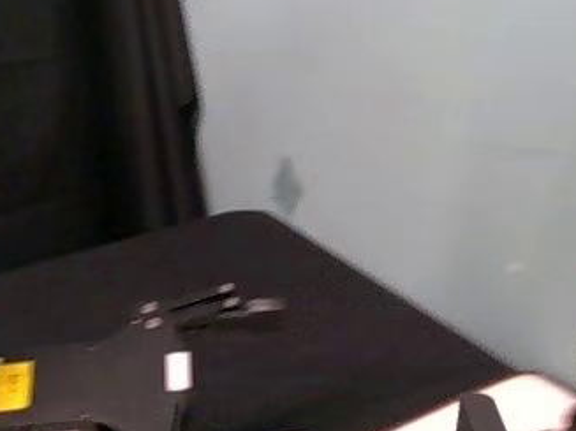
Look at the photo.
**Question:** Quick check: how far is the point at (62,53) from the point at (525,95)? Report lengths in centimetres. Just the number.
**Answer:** 64.4

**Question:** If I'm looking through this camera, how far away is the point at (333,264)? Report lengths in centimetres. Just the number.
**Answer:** 72.4

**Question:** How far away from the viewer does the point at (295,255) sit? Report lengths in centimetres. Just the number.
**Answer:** 75.0

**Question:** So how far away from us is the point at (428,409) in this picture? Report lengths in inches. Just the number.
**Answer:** 19.6

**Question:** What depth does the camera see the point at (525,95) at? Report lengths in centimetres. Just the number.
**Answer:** 47.3

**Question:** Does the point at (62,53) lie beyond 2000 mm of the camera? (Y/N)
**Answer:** N

